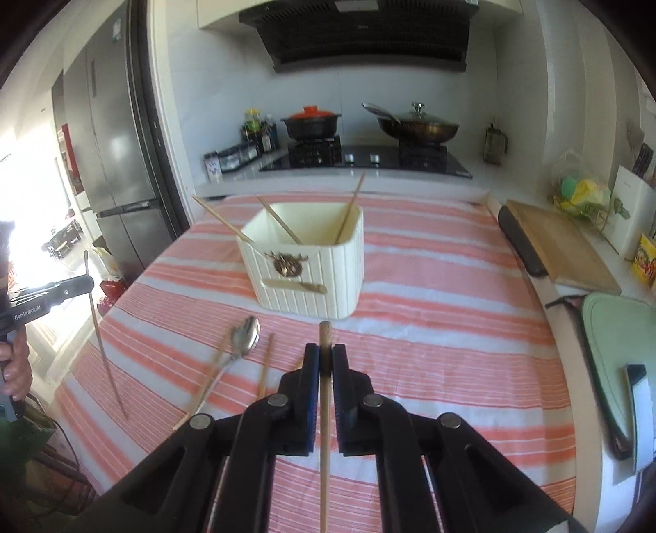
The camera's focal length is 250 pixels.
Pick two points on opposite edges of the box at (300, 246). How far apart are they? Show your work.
Actual size ≈ 17.9 cm
Endpoints: (300, 202), (300, 314)
Size in pixels = 314 − 202 = 112 px
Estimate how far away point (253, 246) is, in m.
0.31
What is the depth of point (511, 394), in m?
0.23
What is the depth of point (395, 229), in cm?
53.8
